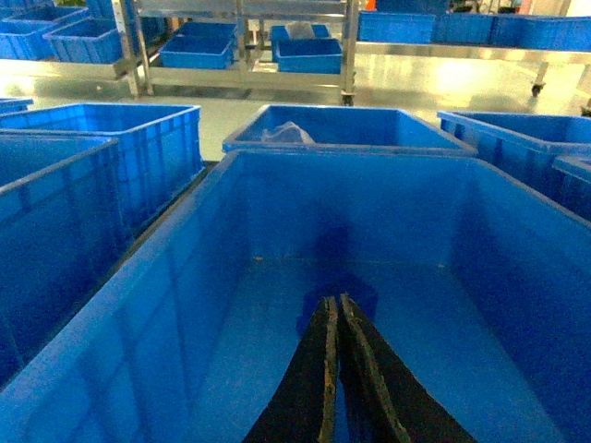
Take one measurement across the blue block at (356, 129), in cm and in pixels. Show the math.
Real size ≈ 35.4 cm
Edges: (238, 128), (443, 131)
Size in pixels = √((443 - 238)² + (131 - 128)²) = 205 px
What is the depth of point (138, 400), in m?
0.199
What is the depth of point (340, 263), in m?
0.532
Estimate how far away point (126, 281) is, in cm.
19.5
